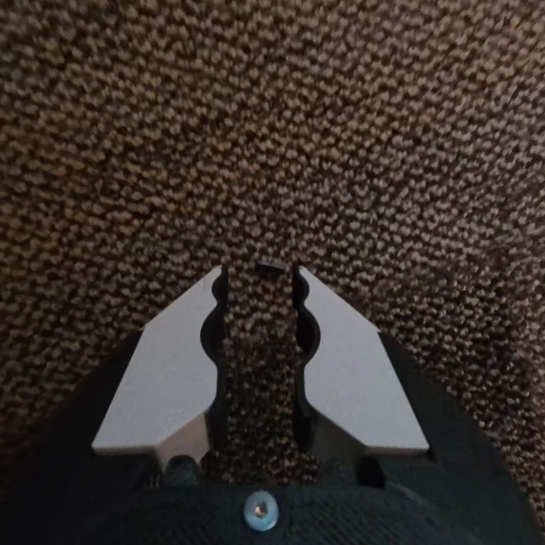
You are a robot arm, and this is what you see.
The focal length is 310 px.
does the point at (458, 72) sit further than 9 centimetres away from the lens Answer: yes
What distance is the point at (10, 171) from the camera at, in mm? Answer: about 154 millimetres
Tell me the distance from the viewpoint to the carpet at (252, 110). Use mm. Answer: about 167 millimetres
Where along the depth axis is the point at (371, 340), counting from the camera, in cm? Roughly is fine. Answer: about 9 centimetres
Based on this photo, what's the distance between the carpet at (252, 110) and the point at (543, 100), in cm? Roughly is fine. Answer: about 16 centimetres
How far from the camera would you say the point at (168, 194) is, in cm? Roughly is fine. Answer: about 16 centimetres
